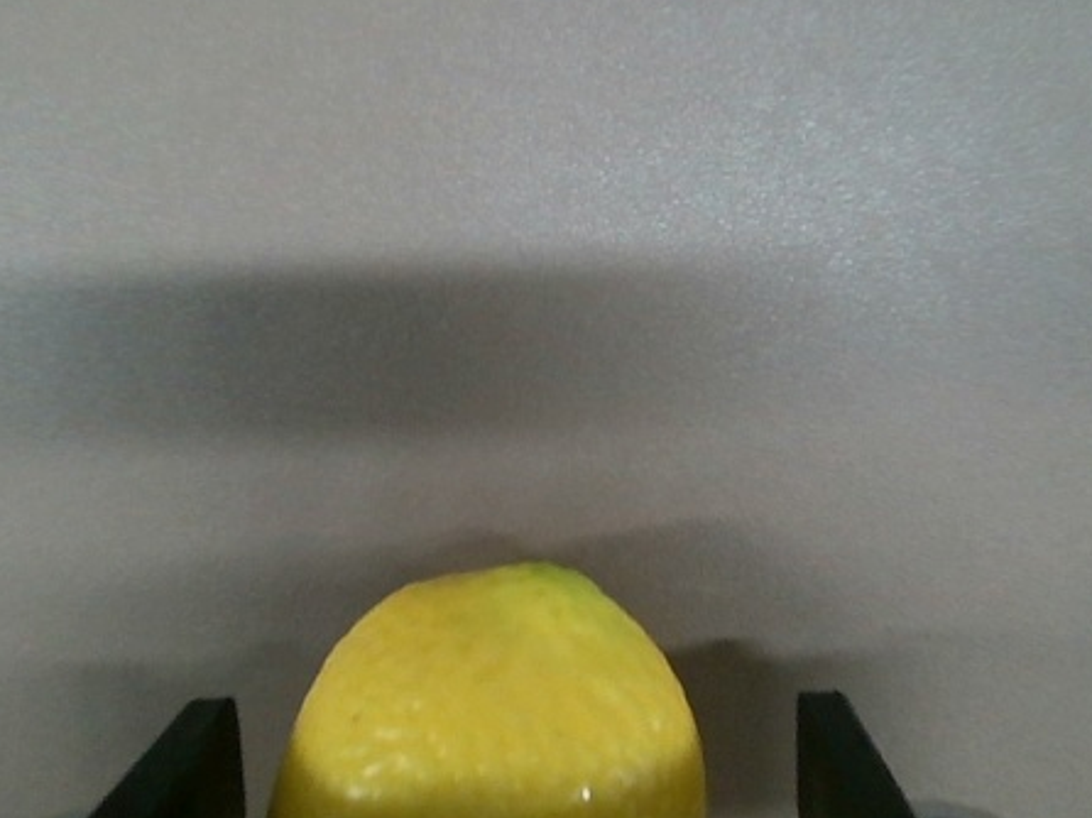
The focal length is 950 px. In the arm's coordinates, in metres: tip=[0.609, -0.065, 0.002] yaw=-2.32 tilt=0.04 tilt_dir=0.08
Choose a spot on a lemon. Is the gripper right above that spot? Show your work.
Lemon: at (486, 765)
Going straight down, the gripper lands at: (521, 708)
Gap right in the image ≈ 0.000 m
Gap up in the image ≈ 0.015 m, after correcting for the viewing angle (in raw pixels, the point is below the landing spot)
Image right, in the arm's axes = (cos(yaw), sin(yaw)) = (cos(-2.32), sin(-2.32)) = (-0.681, -0.732)
Image up, in the arm's axes = (-sin(yaw), cos(yaw)) = (0.732, -0.681)
Move = gap right · image right + gap up · image up = 0.000 · (-0.681, -0.732) + 0.015 · (0.732, -0.681) = (0.011, -0.010) m
New position = tip + move = (0.609, -0.065) + (0.011, -0.010) = (0.620, -0.075) m
Distance to move = √(0.011² + (-0.010)²) = 0.015 m
Lined up (within 0.02 m)? 0.015 < 0.02, so yes
